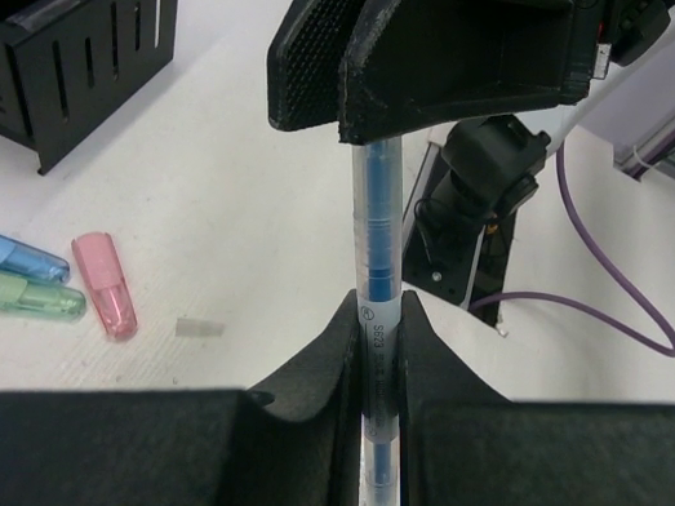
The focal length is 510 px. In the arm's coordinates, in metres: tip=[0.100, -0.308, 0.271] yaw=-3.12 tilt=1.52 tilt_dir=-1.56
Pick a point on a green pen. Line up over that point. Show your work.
Green pen: pixel (10, 293)
Going straight down, the gripper lands at: (246, 499)
Gap right in the image: about -0.179 m
Gap up in the image: about 0.107 m
Image right, in the arm's axes = (cos(yaw), sin(yaw)) = (cos(-3.12), sin(-3.12)) = (-1.000, -0.022)
Image up, in the arm's axes = (-sin(yaw), cos(yaw)) = (0.022, -1.000)
Move = gap right * image right + gap up * image up = -0.179 * (-1.000, -0.022) + 0.107 * (0.022, -1.000) = (0.181, -0.103) m
Goal = tip + move = (0.100, -0.308) + (0.181, -0.103) = (0.281, -0.411) m
Distance to move = sqrt(0.181^2 + (-0.103)^2) = 0.208 m
Lined up before moving (within 0.02 m)? 0.208 >= 0.02, so no
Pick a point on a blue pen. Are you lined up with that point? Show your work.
Blue pen: pixel (8, 254)
Going straight down, the gripper lands at: (246, 499)
Gap right in the image: about -0.192 m
Gap up in the image: about 0.134 m
Image right, in the arm's axes = (cos(yaw), sin(yaw)) = (cos(-3.12), sin(-3.12)) = (-1.000, -0.022)
Image up, in the arm's axes = (-sin(yaw), cos(yaw)) = (0.022, -1.000)
Move = gap right * image right + gap up * image up = -0.192 * (-1.000, -0.022) + 0.134 * (0.022, -1.000) = (0.195, -0.130) m
Goal = tip + move = (0.100, -0.308) + (0.195, -0.130) = (0.295, -0.438) m
Distance to move = sqrt(0.195^2 + (-0.130)^2) = 0.234 m
Lined up (within 0.02 m)? 0.234 >= 0.02, so no
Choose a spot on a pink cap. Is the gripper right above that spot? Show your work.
Pink cap: pixel (94, 251)
Going straight down, the gripper lands at: (246, 499)
Gap right in the image: about -0.144 m
Gap up in the image: about 0.152 m
Image right, in the arm's axes = (cos(yaw), sin(yaw)) = (cos(-3.12), sin(-3.12)) = (-1.000, -0.022)
Image up, in the arm's axes = (-sin(yaw), cos(yaw)) = (0.022, -1.000)
Move = gap right * image right + gap up * image up = -0.144 * (-1.000, -0.022) + 0.152 * (0.022, -1.000) = (0.147, -0.149) m
Goal = tip + move = (0.100, -0.308) + (0.147, -0.149) = (0.247, -0.457) m
Distance to move = sqrt(0.147^2 + (-0.149)^2) = 0.209 m
Lined up (within 0.02 m)? 0.209 >= 0.02, so no
